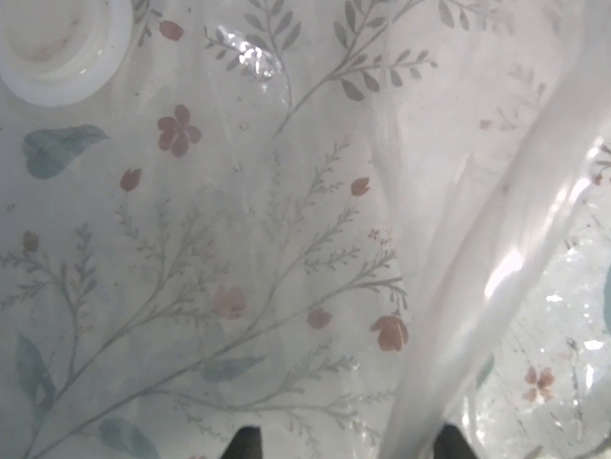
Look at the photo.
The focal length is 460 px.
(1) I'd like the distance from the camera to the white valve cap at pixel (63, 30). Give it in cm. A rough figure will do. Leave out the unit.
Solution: 17
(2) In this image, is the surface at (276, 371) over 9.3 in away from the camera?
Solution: nope
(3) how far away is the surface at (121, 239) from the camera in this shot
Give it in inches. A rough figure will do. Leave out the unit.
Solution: 7
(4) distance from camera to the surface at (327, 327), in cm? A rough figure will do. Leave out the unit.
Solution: 16
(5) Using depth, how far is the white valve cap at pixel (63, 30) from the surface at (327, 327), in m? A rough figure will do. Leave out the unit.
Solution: 0.14
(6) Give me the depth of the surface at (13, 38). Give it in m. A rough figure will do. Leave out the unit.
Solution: 0.18
